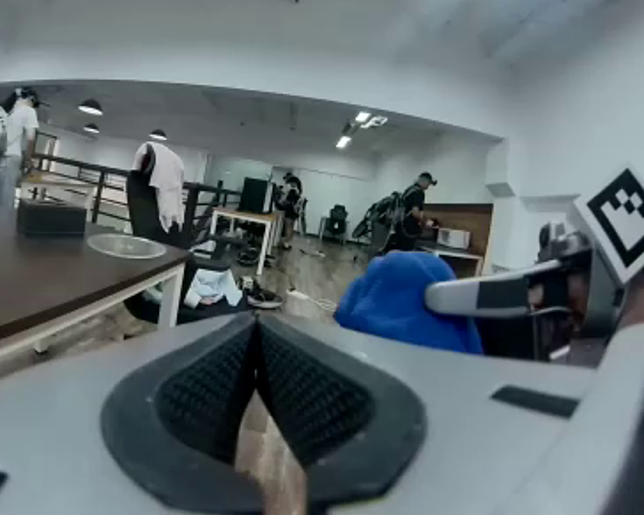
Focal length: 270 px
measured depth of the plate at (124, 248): 0.71m
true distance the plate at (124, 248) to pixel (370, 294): 0.81m
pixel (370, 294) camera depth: 0.23m
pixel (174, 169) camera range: 1.17m
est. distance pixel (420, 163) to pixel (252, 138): 3.30m
